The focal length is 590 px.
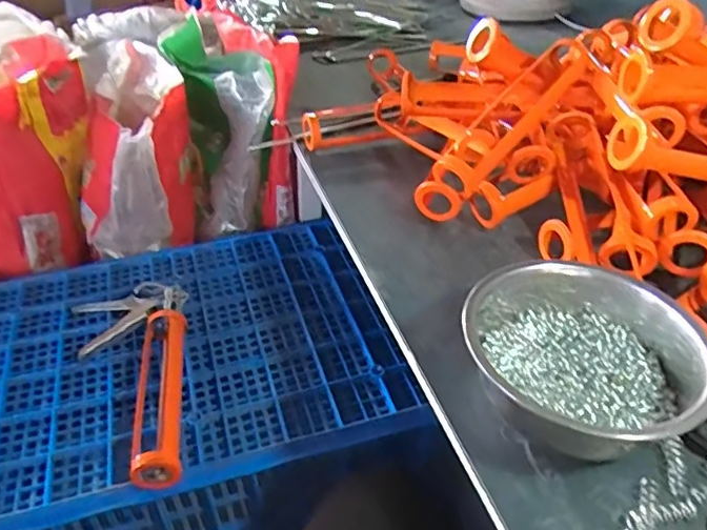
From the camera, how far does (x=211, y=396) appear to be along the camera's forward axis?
0.761 m

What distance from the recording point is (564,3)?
1.328 metres

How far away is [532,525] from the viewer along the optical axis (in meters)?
0.423

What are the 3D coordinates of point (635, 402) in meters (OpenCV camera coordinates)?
(0.226, 0.110, 0.483)

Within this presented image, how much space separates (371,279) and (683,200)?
316 millimetres

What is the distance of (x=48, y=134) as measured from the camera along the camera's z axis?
104.6cm

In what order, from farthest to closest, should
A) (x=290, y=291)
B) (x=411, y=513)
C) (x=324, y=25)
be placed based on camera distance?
(x=324, y=25)
(x=290, y=291)
(x=411, y=513)

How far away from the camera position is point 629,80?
0.625m

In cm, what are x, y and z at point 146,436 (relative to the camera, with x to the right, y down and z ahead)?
(-24.8, 20.6, 69.6)

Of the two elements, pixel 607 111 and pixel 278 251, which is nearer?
pixel 607 111

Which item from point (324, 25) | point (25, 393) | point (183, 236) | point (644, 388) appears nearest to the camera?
point (644, 388)

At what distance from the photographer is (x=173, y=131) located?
3.096 ft

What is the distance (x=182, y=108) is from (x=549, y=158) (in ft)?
1.904

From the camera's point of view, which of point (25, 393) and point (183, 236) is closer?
point (25, 393)

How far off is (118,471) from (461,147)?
540 millimetres

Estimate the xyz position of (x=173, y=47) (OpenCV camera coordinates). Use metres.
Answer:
(-0.354, -0.426, 1.139)

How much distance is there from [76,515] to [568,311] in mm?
552

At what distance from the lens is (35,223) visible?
39.18 inches

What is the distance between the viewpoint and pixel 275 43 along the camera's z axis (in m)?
0.882

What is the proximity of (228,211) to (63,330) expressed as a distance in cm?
36.0

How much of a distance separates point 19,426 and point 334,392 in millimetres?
398

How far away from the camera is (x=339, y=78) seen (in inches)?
48.06
